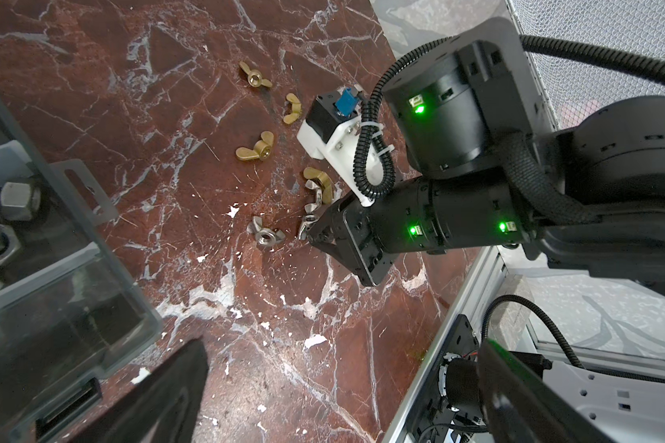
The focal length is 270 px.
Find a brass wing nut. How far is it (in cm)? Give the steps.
Pixel: (263, 149)
Endpoints: (241, 160), (274, 139)
Apparent span = sqrt((274 - 241)^2 + (160 - 139)^2) = 39 px
Real span ≈ 4.3 cm
Distance from the camera = focal length * real span / apparent span = 270 * 4.3 / 39 = 29.8 cm
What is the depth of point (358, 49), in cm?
44.2
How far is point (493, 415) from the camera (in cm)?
8.7
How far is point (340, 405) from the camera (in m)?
0.299
